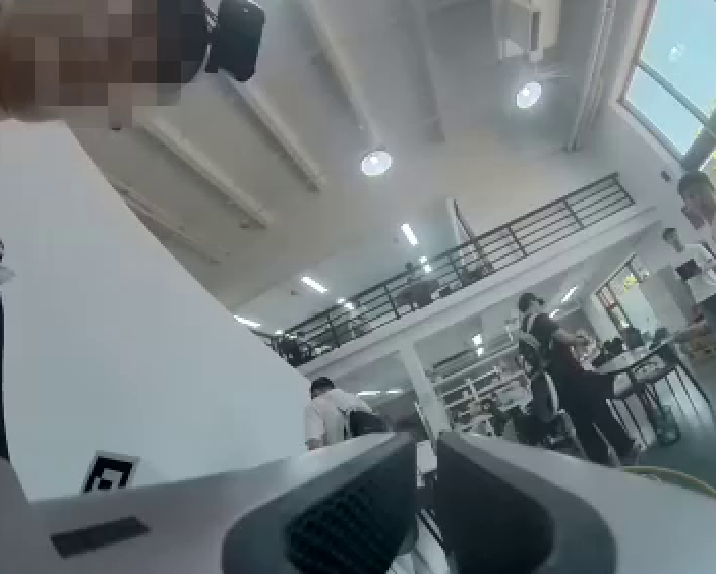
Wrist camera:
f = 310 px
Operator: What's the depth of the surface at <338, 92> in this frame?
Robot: ~4.99m
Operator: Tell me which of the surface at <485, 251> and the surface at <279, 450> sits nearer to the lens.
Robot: the surface at <279, 450>
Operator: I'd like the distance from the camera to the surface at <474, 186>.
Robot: ~5.85m
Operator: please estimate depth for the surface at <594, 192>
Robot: ~4.60m
